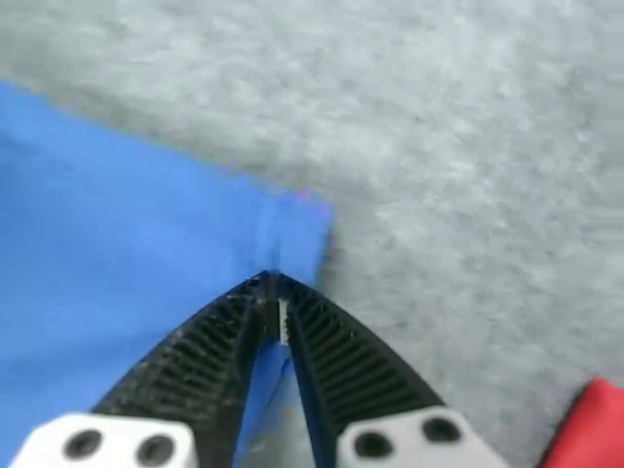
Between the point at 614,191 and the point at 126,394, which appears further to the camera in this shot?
the point at 614,191

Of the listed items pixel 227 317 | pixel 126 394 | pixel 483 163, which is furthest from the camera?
pixel 483 163

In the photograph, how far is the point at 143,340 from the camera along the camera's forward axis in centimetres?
13.0

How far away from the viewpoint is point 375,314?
0.140m

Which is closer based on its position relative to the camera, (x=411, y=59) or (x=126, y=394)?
(x=126, y=394)

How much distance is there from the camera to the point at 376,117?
132mm

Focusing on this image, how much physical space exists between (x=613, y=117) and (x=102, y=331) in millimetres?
168

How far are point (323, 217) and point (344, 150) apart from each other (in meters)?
0.021

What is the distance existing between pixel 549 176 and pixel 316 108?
75mm

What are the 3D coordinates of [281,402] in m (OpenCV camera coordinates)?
(-0.008, 0.055, 0.139)

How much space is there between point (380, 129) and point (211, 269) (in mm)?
65

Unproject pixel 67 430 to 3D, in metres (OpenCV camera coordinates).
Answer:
(-0.040, 0.034, 0.074)

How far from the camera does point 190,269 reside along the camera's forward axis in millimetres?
129

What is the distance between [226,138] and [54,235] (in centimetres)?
5.7

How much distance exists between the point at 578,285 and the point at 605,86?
0.205 feet

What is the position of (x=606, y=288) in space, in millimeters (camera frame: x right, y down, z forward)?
(97, 20, 144)

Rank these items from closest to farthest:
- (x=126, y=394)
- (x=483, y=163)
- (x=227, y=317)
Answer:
1. (x=126, y=394)
2. (x=227, y=317)
3. (x=483, y=163)

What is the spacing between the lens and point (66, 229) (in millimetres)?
129

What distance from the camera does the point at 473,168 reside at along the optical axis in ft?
0.445

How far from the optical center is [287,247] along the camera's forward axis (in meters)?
0.131

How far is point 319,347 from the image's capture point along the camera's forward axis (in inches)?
4.04

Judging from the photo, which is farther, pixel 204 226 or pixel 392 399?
pixel 204 226

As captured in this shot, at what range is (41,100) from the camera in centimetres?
12.4
